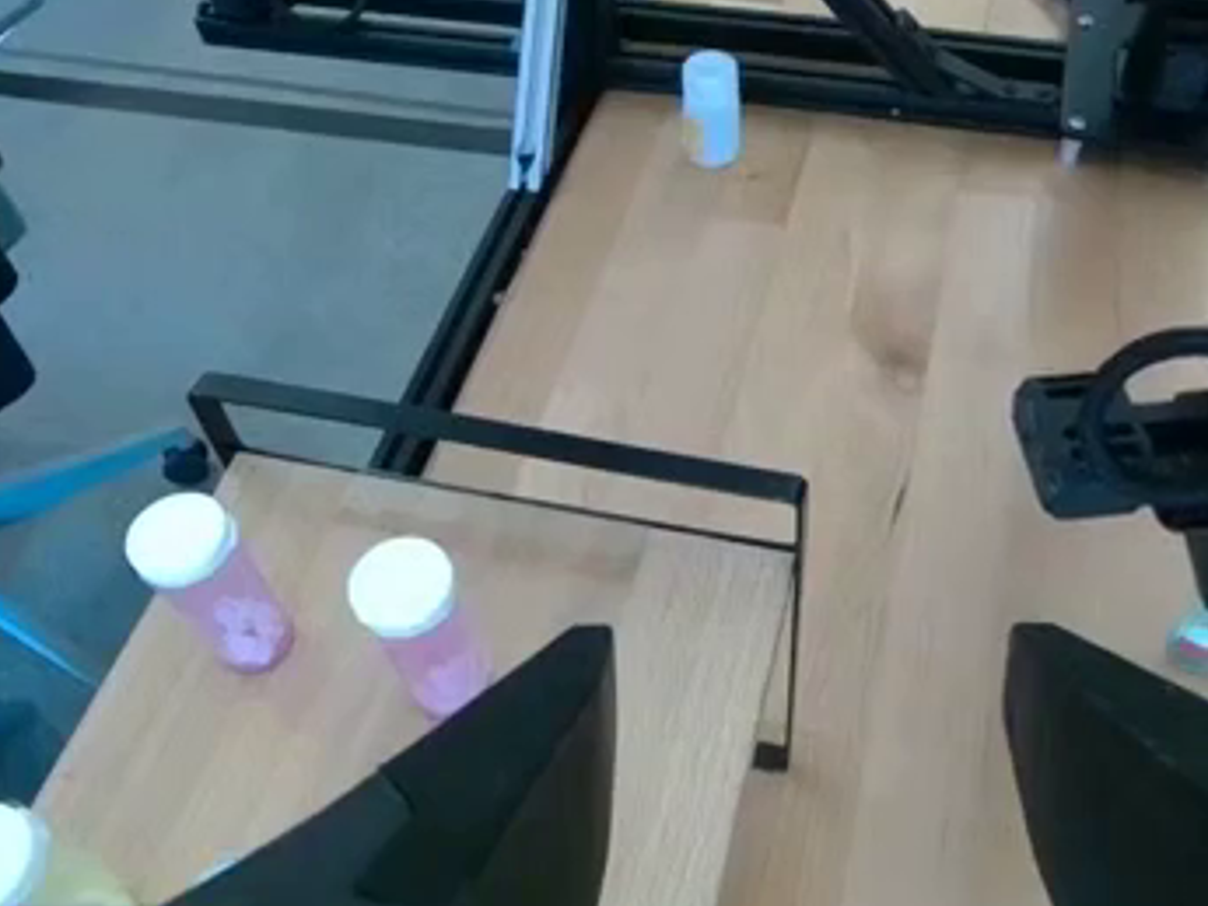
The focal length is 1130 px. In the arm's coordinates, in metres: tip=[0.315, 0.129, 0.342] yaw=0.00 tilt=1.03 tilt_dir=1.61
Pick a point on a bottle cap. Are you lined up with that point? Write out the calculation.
Bottle cap: pixel (404, 571)
Where the gripper would land if it went straight down: below the picture
Error right in the picture ≈ -0.100 m
Error up in the picture ≈ 0.109 m
Picture right, in the arm's axes = (cos(yaw), sin(yaw)) = (cos(0.00), sin(0.00)) = (1.000, 0.000)
Picture up, in the arm's axes = (-sin(yaw), cos(yaw)) = (0.000, 1.000)
Move = error right · picture right + error up · picture up = -0.100 · (1.000, 0.000) + 0.109 · (0.000, 1.000) = (-0.100, 0.109) m
Goal = tip + move = (0.315, 0.129) + (-0.100, 0.109) = (0.215, 0.238) m
Length of the move = √((-0.100)² + 0.109²) = 0.148 m
Lined up (within 0.02 m)? 0.148 ≥ 0.02, so no
